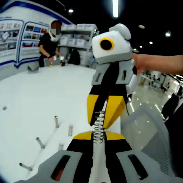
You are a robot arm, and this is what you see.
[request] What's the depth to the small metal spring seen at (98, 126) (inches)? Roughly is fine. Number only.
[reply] 4
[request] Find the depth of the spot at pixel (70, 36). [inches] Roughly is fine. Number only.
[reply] 116
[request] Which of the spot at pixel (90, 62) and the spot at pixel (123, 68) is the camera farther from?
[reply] spot at pixel (90, 62)
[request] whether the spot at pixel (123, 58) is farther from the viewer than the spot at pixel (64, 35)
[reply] No.
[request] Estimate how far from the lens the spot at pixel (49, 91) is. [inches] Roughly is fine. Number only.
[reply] 20
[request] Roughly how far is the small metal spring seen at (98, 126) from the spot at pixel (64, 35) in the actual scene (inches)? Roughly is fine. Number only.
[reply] 140
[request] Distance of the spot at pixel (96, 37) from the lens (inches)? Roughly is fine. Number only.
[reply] 5
